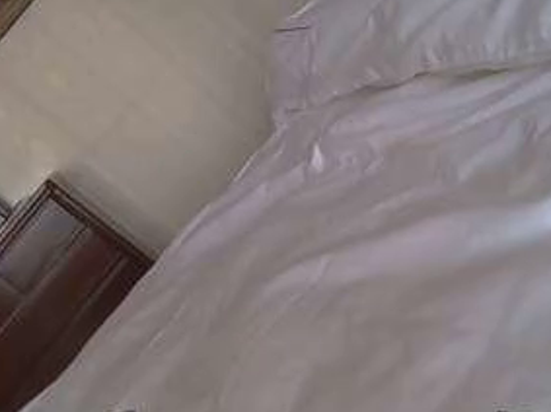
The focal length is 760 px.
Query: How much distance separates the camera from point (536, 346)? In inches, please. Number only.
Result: 16.9
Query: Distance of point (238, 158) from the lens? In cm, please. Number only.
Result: 343.8
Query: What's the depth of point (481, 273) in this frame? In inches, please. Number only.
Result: 20.6
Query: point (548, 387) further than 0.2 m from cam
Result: Yes.
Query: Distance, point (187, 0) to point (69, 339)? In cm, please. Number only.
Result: 151.5
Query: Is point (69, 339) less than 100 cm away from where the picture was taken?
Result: No.
